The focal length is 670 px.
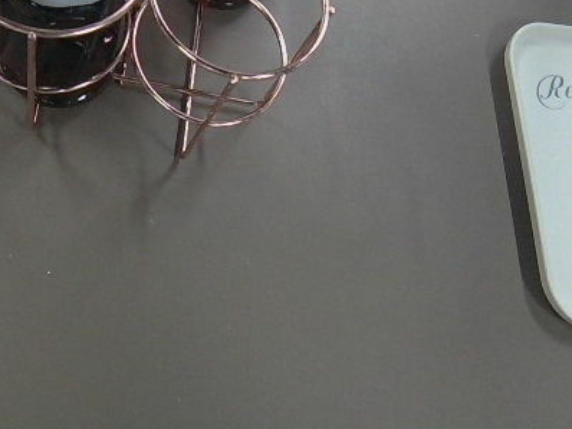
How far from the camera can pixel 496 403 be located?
434mm

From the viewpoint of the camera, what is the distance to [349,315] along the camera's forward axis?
1.352 ft

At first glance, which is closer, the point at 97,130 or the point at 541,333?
the point at 97,130

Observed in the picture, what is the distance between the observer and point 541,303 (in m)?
0.46

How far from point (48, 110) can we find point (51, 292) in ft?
0.35

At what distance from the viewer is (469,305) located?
1.454ft

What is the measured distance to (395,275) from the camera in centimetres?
42.9

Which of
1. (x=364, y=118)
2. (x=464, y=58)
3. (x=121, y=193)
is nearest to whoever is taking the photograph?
(x=121, y=193)

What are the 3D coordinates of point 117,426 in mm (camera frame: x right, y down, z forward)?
(-89, 112, 350)

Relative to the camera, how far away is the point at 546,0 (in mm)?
531

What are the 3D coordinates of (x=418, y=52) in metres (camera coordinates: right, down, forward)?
(0.092, -0.113, 0.476)

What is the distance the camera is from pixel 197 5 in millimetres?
422

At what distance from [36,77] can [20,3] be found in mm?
51

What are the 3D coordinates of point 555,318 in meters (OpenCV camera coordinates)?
(0.177, 0.068, 0.464)

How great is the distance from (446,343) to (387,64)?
0.19 metres

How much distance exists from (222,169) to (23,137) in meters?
0.12

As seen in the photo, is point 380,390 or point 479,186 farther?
point 479,186

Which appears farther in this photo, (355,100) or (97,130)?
(355,100)

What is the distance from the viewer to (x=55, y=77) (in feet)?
1.07

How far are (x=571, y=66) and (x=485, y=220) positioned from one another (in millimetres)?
151

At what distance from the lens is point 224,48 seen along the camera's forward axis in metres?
0.42

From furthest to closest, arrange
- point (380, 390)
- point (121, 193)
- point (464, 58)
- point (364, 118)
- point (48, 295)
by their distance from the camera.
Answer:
point (464, 58) → point (364, 118) → point (380, 390) → point (121, 193) → point (48, 295)

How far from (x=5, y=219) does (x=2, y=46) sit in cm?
9.2
